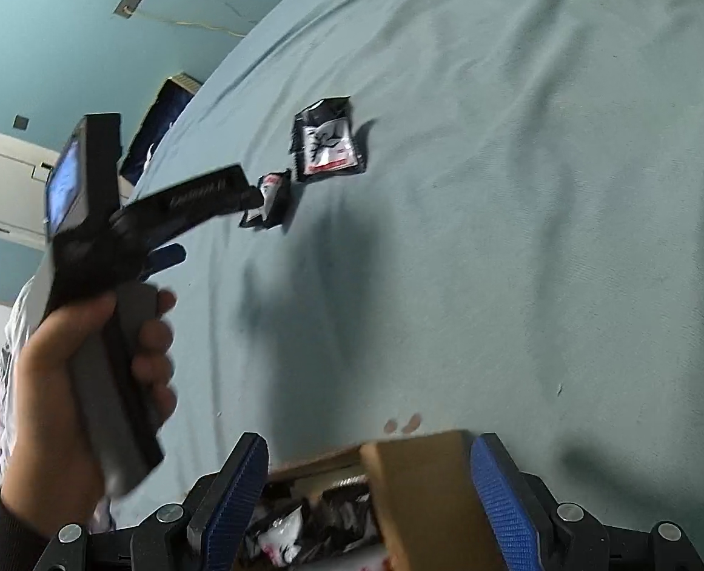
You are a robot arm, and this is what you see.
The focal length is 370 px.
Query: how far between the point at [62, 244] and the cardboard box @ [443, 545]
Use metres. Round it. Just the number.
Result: 0.21
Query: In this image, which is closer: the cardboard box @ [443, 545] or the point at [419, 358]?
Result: cardboard box @ [443, 545]
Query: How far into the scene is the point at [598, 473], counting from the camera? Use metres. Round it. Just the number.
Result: 0.12
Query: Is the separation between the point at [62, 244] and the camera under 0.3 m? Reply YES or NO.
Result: YES
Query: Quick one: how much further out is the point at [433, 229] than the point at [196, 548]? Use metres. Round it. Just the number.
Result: 0.16
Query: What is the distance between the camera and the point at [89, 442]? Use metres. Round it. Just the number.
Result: 0.14
